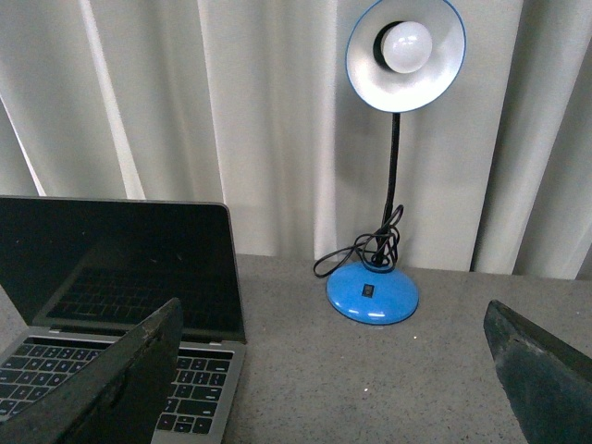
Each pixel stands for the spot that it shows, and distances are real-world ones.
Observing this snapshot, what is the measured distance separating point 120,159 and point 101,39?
18.3 centimetres

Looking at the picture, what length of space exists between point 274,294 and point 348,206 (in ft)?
0.612

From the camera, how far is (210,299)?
0.435 metres

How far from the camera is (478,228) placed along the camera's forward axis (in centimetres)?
60.5

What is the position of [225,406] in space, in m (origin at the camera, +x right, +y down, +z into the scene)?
(-0.077, 0.194, 0.395)

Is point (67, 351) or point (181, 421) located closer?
point (181, 421)

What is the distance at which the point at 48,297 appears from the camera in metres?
0.463

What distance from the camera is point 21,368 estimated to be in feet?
1.462

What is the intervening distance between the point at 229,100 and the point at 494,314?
499 mm

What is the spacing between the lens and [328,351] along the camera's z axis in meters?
0.475

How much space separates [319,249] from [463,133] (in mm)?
292

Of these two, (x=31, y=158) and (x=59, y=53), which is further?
(x=31, y=158)

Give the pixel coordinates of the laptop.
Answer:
(111, 277)

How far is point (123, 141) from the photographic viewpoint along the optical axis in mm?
579

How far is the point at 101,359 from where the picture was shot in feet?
0.242

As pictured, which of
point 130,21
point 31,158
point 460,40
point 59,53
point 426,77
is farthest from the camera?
point 31,158

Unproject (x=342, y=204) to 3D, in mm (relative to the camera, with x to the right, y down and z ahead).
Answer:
(75, -35, 600)

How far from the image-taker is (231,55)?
49.6 cm
